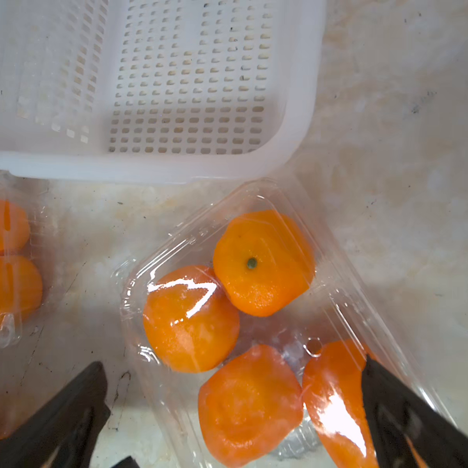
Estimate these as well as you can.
The distance from the gripper fingertips to the white basket near (163,91) is what? (in centimetres)

27.9 cm

Along the gripper's pointing direction, how far is the fingertip plane from the small round bright-orange fruit near (192,319)? (in centimetres)

8.0 cm

quick check: the small round bright-orange fruit near (192,319) left or right of the tool tip

left

Sideways, where's the orange near (265,265) compared to the fingertips? (in centimetres)

right 2.4 cm

